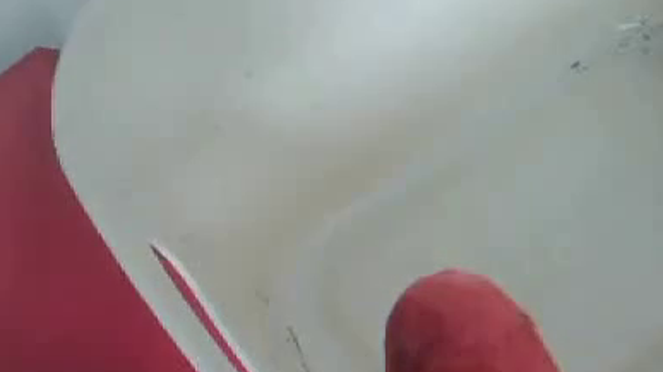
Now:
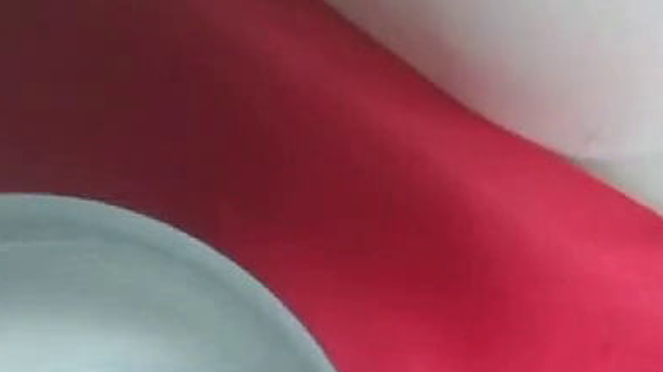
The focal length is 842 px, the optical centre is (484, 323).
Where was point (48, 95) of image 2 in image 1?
out of view
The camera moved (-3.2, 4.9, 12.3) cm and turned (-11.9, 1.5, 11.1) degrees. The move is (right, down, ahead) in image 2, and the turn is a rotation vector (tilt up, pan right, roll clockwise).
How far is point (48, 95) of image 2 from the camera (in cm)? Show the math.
Match in image 1: out of view, so can't triangulate
Depth ~ 18.8 cm
